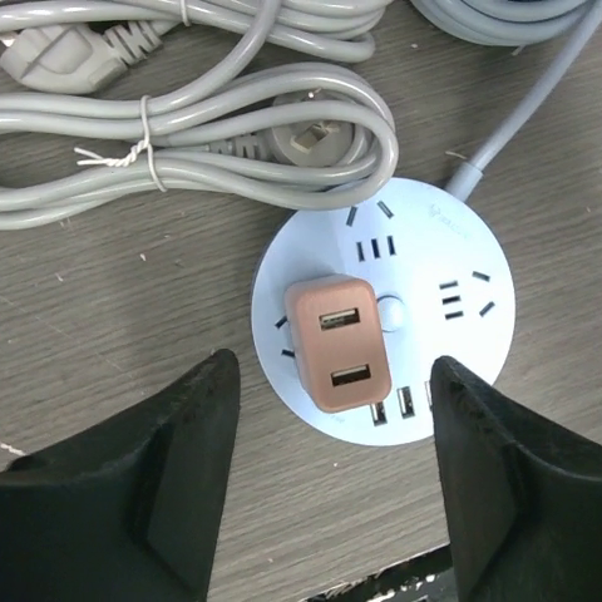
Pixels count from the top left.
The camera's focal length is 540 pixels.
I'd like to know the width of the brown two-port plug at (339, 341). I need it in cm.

2.9 centimetres

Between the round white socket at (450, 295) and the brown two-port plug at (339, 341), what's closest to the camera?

the brown two-port plug

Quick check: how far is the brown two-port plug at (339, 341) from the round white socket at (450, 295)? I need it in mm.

70 millimetres

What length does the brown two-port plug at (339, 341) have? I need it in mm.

41 millimetres

